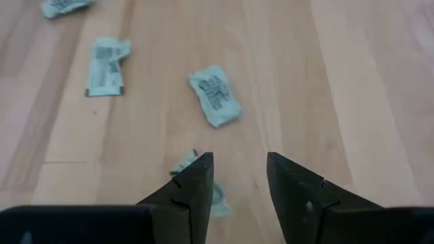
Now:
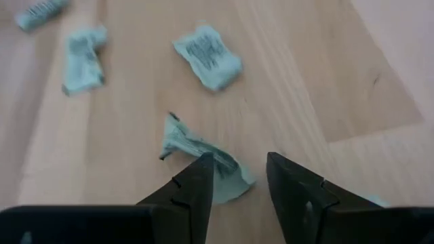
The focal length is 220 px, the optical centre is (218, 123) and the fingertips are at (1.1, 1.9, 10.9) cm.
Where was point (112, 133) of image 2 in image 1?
[126, 142]
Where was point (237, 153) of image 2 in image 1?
[224, 183]
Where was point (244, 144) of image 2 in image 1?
[231, 176]
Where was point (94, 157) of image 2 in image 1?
[109, 159]
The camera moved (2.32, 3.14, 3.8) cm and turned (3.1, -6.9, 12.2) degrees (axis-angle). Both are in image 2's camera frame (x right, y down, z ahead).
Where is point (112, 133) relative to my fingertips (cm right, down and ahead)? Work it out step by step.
Same point in image 1: (126, 142)
Lens distortion: small
With the camera's turn undone = (126, 142) rotated by (-3.1, 6.9, -12.2) degrees = (162, 169)
Disparity in x = 162 - 112 = 50 px
Pixels from centre = 162 - 218 = -56 px
Depth = (focal length × move right - pixels from centre × move ahead) / disparity = (220 × 2.32 - (-56) × 3.8) / 50 = (510.4 - (-212.8)) / 50 = 723.2 / 50 = 14.5 cm
Right of the camera = (x - centre x) × depth / focal length = (112 - 218) × 14.5 / 220 = -7.0 cm
Down from the camera = (y - centre y) × depth / focal length = (133 - 123) × 14.5 / 220 = 0.7 cm
From the fingertips = (right, down, depth) - fingertips = (-7.0, 0.7, 14.5) - (1.1, 1.9, 10.9) = (-8.1, -1.2, 3.6) cm
Between the fingers? no
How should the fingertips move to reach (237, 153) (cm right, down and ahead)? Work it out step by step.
Same point in image 1: (224, 183)
Lens distortion: small
With the camera's turn undone = (224, 183) rotated by (-3.1, 6.9, -12.2) degrees = (265, 191)
Disparity in y = 191 - 153 = 38 px
Pixels from centre = 191 - 123 = 68 px
Depth = (focal length × move down - pixels from centre × move ahead) / disparity = (220 × 3.14 - 68 × 3.8) / 38 = (690.8 - 258.4) / 38 = 432.4 / 38 = 11.4 cm
Right of the camera = (x - centre x) × depth / focal length = (237 - 218) × 11.4 / 220 = 1.0 cm
Down from the camera = (y - centre y) × depth / focal length = (153 - 123) × 11.4 / 220 = 1.6 cm
From the fingertips = (right, down, depth) - fingertips = (1.0, 1.6, 11.4) - (1.1, 1.9, 10.9) = (-0.1, -0.3, 0.5) cm
Between the fingers? maybe
